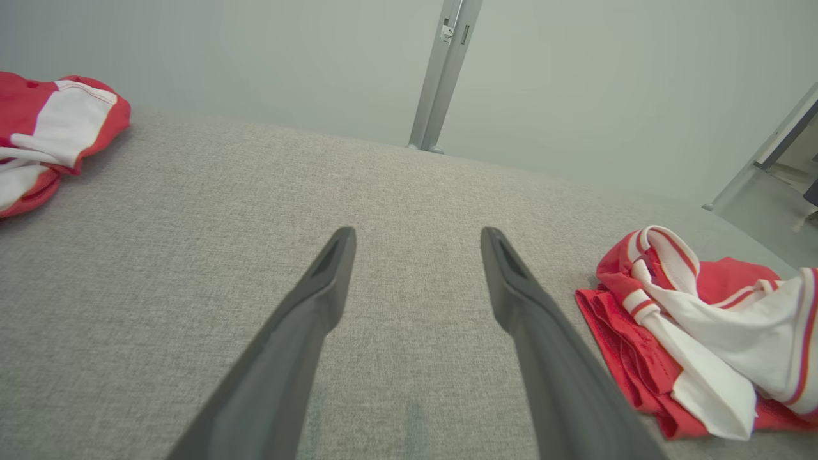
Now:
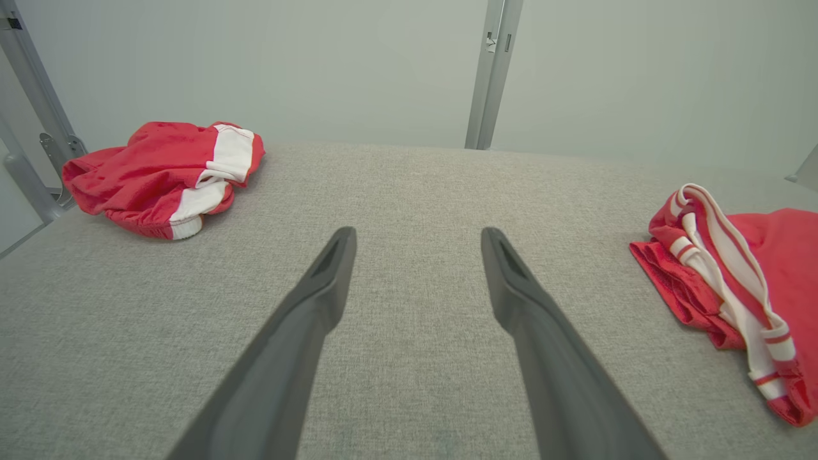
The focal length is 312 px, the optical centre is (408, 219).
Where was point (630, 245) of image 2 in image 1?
[576, 293]
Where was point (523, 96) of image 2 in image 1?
[474, 95]
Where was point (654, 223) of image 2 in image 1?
[605, 268]
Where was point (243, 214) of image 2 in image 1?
[61, 217]
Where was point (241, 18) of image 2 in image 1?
out of view
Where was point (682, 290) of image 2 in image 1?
[632, 359]
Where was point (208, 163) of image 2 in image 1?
[15, 138]
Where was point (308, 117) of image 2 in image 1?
[227, 85]
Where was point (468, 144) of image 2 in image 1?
[412, 140]
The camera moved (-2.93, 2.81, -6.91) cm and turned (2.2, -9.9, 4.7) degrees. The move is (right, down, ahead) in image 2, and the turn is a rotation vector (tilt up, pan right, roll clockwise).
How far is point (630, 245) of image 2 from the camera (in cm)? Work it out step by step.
In image 1: (576, 293)
Lens distortion: small
Without the rotation = (576, 293) rotated by (-2.2, 9.9, -4.7) degrees = (663, 297)
Disparity in y = 297 - 245 = 52 px
Pixels from centre = 297 - 219 = 78 px
Depth = (focal length * move down - pixels from centre * move ahead) / disparity = (312 * 2.81 - 78 * (-6.91)) / 52 = (876.72 - (-538.98)) / 52 = 1415.7 / 52 = 27.2 cm
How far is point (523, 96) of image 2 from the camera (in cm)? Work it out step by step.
In image 1: (474, 95)
Lens distortion: small
Without the rotation = (474, 95) rotated by (-2.2, 9.9, -4.7) degrees = (521, 95)
Disparity in x = 521 - 523 = -2 px, too small to triangulate
Depth: about 73.4 cm
